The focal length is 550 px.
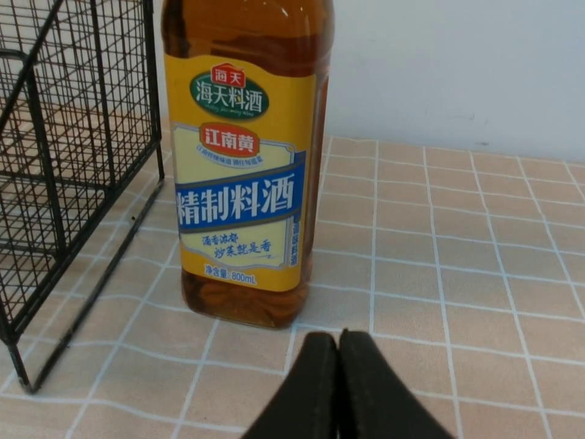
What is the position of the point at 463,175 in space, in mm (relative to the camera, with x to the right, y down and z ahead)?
(169, -43, 539)

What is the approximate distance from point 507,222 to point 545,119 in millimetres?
167

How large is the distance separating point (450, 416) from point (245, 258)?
146mm

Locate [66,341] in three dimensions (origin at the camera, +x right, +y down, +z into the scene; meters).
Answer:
(-0.133, 0.072, 0.334)

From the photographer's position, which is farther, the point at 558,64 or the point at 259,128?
the point at 558,64

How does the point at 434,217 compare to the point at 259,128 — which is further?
the point at 434,217

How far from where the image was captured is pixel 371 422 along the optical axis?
0.258 feet

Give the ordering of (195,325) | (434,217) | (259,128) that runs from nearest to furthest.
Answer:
1. (259,128)
2. (195,325)
3. (434,217)

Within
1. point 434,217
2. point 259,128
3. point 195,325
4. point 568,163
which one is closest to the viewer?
point 259,128

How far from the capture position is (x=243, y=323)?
35.4cm

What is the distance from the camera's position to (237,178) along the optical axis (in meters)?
0.303

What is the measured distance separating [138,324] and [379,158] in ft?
1.010

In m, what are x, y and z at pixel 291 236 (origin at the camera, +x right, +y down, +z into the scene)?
(-0.001, 0.010, 0.321)

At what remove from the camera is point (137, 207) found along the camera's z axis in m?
0.457

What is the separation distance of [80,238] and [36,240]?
0.051 m

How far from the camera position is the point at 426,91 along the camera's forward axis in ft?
1.878

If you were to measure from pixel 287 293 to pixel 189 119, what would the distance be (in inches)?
4.77

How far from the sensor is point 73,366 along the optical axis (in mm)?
320

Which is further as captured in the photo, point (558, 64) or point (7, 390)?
point (558, 64)

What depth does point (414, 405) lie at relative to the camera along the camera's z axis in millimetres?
83

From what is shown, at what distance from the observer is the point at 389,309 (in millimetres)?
371

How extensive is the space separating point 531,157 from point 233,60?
0.438 meters

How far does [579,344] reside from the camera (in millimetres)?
351
